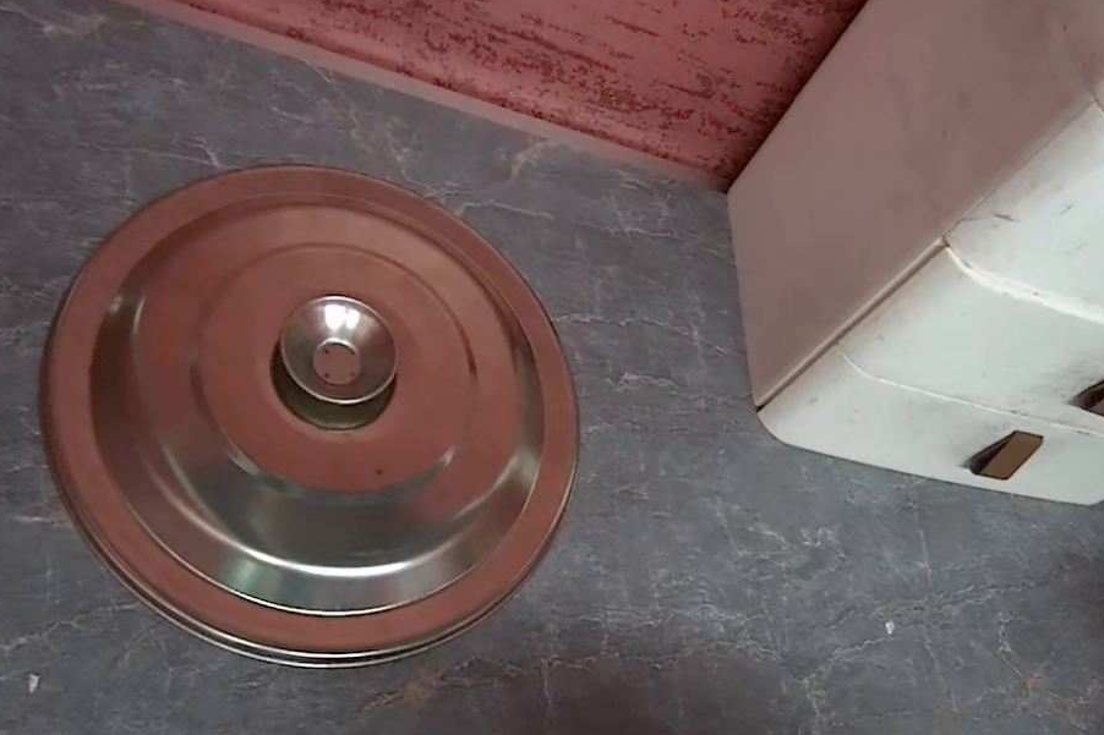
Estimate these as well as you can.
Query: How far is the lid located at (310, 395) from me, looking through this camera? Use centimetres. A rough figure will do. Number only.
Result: 39
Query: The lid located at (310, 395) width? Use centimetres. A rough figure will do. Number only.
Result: 26
